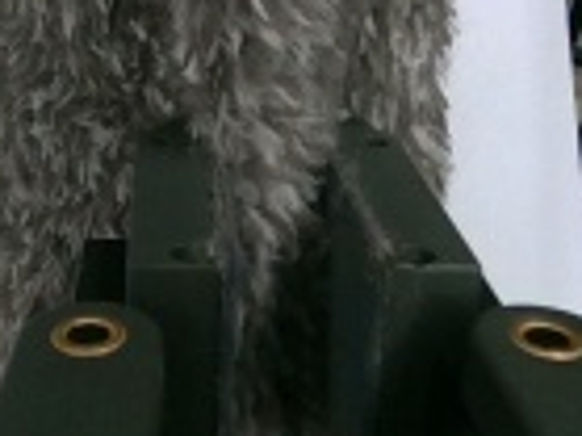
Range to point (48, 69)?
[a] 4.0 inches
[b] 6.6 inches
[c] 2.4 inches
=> a
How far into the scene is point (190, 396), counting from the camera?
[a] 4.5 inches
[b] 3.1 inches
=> b
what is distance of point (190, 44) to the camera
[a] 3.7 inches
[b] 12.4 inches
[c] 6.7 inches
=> a
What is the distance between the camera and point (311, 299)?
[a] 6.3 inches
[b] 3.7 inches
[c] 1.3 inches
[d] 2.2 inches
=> b
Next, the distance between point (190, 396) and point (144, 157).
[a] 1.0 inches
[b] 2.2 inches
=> a
